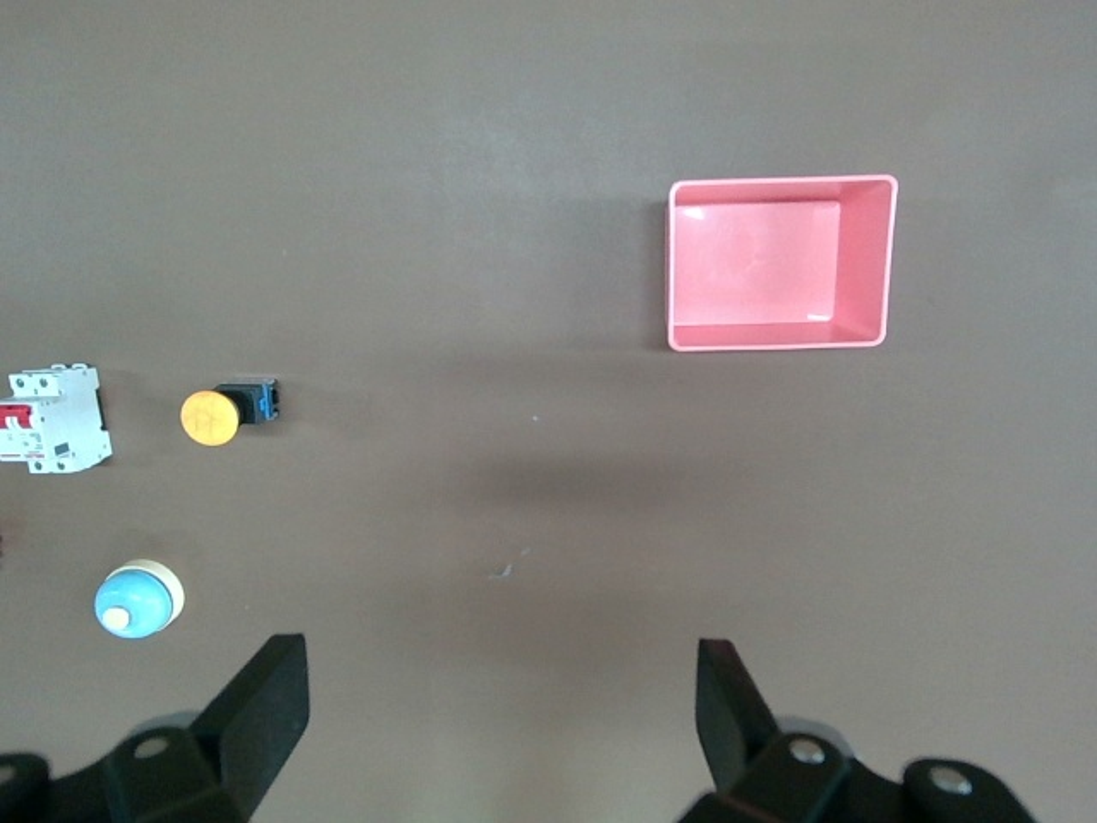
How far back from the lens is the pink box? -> Approximately 498 millimetres.
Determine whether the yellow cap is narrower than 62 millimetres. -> yes
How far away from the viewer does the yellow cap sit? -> About 455 millimetres from the camera.
